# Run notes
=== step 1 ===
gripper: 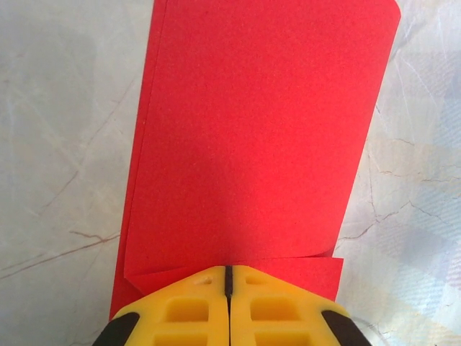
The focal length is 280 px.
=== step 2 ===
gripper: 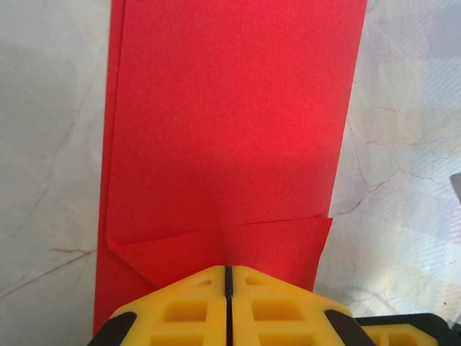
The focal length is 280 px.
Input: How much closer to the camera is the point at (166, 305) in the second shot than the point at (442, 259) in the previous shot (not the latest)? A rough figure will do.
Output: 169 mm.
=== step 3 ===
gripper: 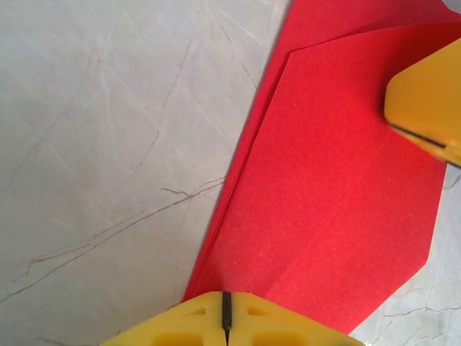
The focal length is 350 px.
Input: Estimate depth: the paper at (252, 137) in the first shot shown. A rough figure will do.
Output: Approx. 85 mm.
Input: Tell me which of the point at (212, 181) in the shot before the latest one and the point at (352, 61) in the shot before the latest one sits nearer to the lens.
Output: The point at (212, 181) in the shot before the latest one.
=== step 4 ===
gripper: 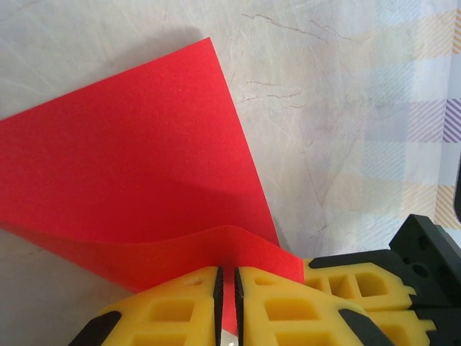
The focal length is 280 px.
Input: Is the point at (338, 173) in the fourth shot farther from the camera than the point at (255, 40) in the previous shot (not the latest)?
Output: Yes.
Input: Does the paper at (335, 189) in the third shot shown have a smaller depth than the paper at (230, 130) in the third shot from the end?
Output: No.
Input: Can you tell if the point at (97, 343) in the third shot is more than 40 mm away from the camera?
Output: Yes.
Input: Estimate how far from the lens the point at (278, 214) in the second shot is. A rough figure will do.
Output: Approx. 105 mm.
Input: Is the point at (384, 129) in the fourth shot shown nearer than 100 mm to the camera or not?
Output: No.
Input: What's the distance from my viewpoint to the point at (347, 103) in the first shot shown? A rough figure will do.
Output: Approx. 106 mm.
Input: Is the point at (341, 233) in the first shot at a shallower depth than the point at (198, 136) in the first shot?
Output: No.
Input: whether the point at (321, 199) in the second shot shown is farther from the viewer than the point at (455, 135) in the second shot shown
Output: No.
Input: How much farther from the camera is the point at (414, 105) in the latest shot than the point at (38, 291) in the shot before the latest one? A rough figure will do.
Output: 258 mm.
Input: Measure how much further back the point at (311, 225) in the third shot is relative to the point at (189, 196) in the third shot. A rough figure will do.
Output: Approx. 20 mm.
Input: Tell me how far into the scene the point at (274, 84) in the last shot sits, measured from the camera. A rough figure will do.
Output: Approx. 127 mm.
